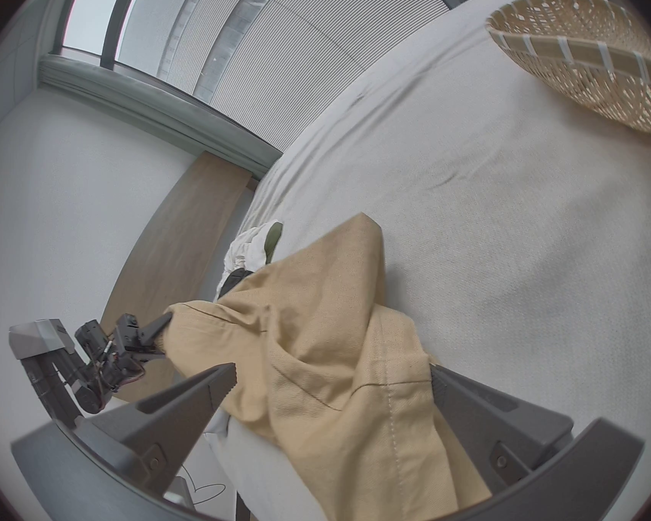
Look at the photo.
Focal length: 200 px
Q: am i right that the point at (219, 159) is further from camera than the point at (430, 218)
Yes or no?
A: yes
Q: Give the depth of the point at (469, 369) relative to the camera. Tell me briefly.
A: Roughly 99 mm from the viewpoint.
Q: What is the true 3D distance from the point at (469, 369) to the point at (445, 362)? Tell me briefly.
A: Somewhere around 18 mm.
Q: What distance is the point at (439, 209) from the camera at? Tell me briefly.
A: 164 mm from the camera.
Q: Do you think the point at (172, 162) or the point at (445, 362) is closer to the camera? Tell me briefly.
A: Looks like the point at (445, 362).
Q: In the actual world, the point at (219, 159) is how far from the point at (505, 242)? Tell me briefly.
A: Roughly 1557 mm.
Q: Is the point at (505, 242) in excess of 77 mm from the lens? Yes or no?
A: yes
